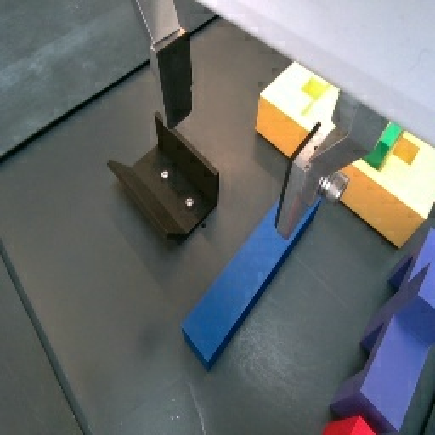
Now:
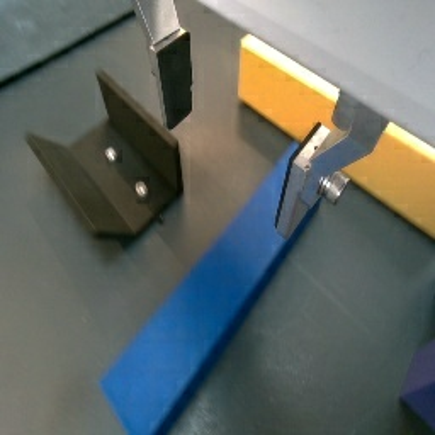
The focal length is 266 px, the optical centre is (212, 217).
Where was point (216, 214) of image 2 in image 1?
[242, 221]
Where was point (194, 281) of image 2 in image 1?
[233, 267]
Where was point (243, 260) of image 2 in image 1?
[264, 255]
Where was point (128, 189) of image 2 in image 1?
[179, 201]
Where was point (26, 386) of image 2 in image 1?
[124, 330]
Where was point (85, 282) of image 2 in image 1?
[155, 266]
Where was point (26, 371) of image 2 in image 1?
[123, 321]
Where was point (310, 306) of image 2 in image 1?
[305, 286]
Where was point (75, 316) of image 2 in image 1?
[150, 289]
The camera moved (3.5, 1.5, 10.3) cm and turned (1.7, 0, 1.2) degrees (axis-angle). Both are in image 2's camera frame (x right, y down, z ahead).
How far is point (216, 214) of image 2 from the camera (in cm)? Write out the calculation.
Match in image 1: (242, 221)
Lens distortion: small
Corrected for the turn = (242, 221) rotated by (-1.7, 0, -1.2) degrees = (242, 228)
Shift in x = 242 - 216 = 26 px
Pixels from centre = 242 - 212 = 30 px
Depth = (focal length · move right - pixels from centre · move ahead) / shift = (266 · 3.5 - 30 · 10.3) / 26 = (931 - 309) / 26 = 622 / 26 = 23.9 cm
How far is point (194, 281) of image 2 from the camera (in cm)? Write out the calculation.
Match in image 1: (233, 267)
Lens distortion: small, but non-square pixels can throw off triangulation
Estimated depth ≈ 17.4 cm
